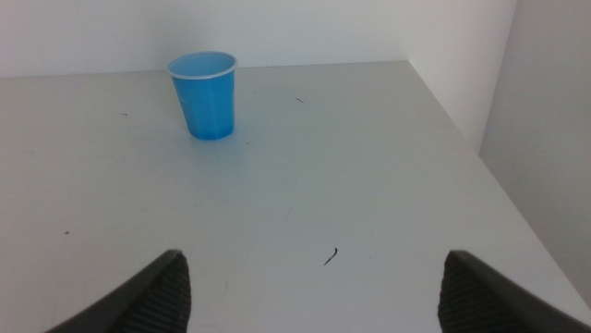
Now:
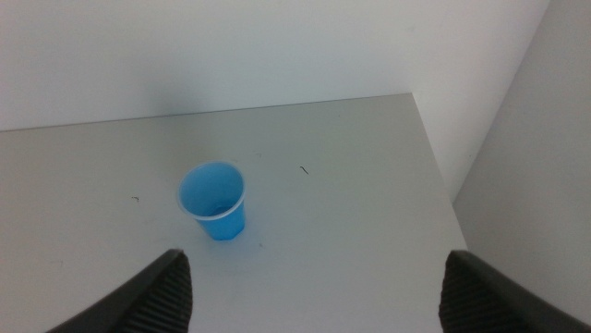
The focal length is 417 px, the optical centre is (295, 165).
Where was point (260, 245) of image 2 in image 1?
[247, 144]
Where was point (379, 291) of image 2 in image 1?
[374, 174]
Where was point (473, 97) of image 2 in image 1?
[469, 74]
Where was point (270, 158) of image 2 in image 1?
[265, 94]
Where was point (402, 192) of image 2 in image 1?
[399, 114]
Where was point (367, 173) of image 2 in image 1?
[364, 103]
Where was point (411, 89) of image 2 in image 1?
[407, 56]
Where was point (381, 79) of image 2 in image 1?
[378, 41]
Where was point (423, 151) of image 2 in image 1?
[420, 91]
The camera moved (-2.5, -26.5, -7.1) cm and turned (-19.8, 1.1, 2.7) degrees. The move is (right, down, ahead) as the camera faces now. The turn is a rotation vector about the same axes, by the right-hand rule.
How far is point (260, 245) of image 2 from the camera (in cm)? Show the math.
Same point in image 1: (247, 144)
Lens distortion: small
Corrected for the turn = (247, 144) rotated by (19.8, -1.1, -2.7) degrees = (230, -7)
Shift in y = -7 - 245 = -252 px
Pixels from centre = -7 - 165 = -172 px
Depth = (focal length · move down - pixels from centre · move ahead) / shift = (417 · (-26.5) - (-172) · (-7.1)) / (-252) = (-11050.5 - 1221.2) / (-252) = -12271.7 / (-252) = 48.7 cm
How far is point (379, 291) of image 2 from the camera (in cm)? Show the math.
Same point in image 1: (374, 174)
Lens distortion: small
Corrected for the turn = (374, 174) rotated by (19.8, -1.1, -2.7) degrees = (367, 21)
Shift in y = 21 - 291 = -270 px
Pixels from centre = 21 - 165 = -144 px
Depth = (focal length · move down - pixels from centre · move ahead) / shift = (417 · (-26.5) - (-144) · (-7.1)) / (-270) = (-11050.5 - 1022.4) / (-270) = -12072.9 / (-270) = 44.7 cm
